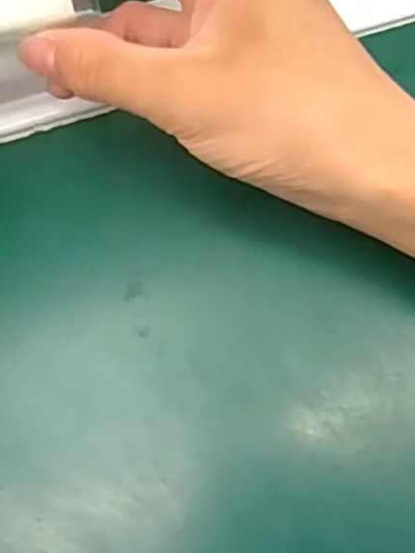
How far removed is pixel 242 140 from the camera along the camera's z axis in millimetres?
181

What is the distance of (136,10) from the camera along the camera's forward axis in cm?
23.0

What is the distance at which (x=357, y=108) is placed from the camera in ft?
0.567

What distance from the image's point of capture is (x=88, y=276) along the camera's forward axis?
0.230 metres

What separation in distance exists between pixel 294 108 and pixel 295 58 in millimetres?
13

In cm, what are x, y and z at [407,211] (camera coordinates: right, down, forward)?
(5.7, -1.9, 17.9)

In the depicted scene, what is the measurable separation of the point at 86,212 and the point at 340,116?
101 mm

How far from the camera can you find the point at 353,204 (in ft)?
0.601

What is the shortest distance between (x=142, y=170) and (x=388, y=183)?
0.095 metres

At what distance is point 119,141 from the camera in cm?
23.9

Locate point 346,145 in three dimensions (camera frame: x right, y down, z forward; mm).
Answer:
(39, -37, 175)

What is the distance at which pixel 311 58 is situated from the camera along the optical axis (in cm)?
17.2

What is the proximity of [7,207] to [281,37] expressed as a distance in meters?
0.117

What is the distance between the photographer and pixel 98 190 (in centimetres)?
23.6

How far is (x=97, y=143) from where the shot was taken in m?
0.240

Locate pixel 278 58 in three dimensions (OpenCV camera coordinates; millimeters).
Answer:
(19, -60, 172)

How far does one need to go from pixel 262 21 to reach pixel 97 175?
0.090 metres
